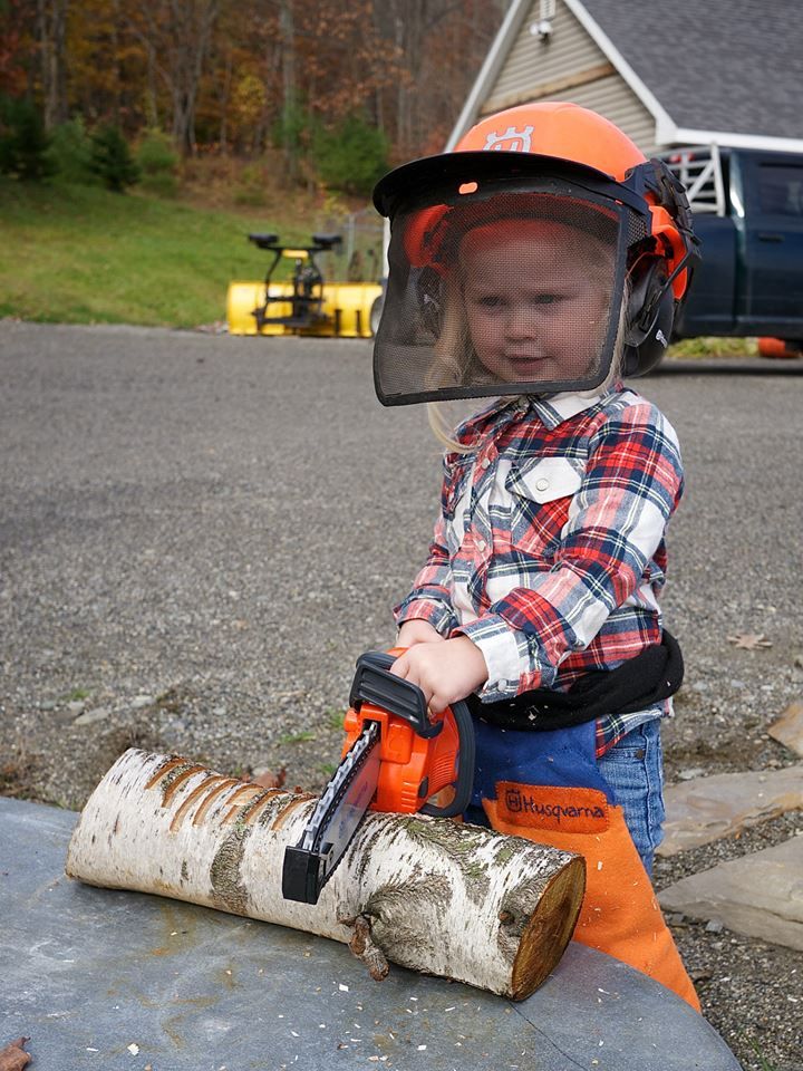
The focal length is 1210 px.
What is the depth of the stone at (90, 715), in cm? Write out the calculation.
Edge pixels: (74, 722), (110, 710)
Physical size ≈ 10.9 cm
Size in the image = √((110 - 74)² + (722 - 710)²) = 38 px
Depth = focal length × physical size / size in the image = 1210 × 10.9 / 38 = 347.1 cm
